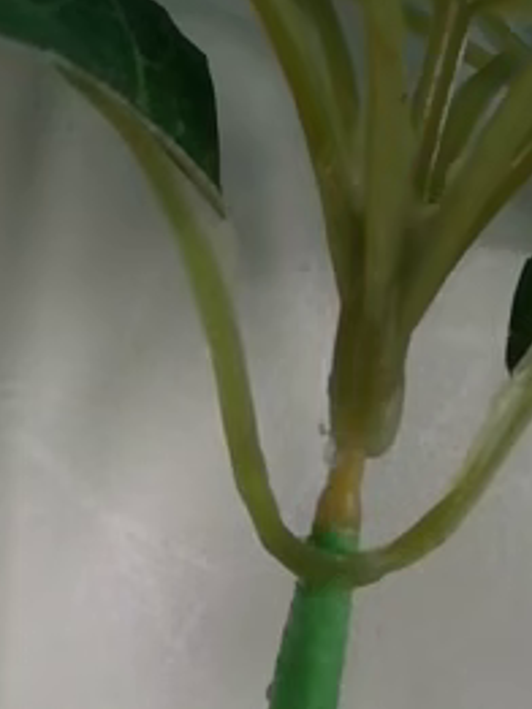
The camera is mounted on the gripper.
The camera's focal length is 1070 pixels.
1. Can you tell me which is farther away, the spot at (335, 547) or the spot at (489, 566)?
the spot at (489, 566)
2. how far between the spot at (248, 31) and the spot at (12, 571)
0.06 metres
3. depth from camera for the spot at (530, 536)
0.11 metres
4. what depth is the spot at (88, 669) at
0.10 metres
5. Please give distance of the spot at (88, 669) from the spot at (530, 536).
0.05 metres
